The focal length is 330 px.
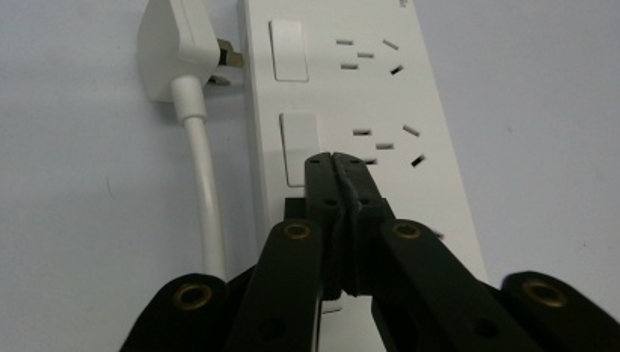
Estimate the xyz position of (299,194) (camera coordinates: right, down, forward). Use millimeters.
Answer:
(-4, 7, 119)

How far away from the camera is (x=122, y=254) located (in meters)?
0.120

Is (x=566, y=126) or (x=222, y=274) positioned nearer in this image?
(x=222, y=274)

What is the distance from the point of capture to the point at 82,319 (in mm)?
110

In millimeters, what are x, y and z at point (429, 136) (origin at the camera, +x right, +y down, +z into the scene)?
(52, -17, 142)

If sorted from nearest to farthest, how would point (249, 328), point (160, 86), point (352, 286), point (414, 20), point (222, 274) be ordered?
point (249, 328), point (352, 286), point (222, 274), point (160, 86), point (414, 20)

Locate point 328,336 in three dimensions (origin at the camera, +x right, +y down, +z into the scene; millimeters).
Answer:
(6, 53, 107)

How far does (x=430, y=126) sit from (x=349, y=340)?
94mm

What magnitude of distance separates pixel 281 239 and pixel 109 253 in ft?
0.278

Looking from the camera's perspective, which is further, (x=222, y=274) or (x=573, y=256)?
(x=573, y=256)

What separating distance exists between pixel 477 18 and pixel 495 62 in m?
0.034

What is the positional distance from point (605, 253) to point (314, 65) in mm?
190

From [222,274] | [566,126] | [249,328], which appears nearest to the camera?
[249,328]

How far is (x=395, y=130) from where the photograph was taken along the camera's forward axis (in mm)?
139

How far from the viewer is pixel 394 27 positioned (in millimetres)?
157

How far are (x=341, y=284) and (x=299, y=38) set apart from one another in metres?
0.105

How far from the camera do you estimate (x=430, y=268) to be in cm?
6.3

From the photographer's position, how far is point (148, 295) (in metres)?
0.118

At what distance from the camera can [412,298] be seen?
59 mm

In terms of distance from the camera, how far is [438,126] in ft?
0.477

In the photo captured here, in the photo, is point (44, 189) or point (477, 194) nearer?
point (44, 189)

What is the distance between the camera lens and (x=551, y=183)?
0.613 ft
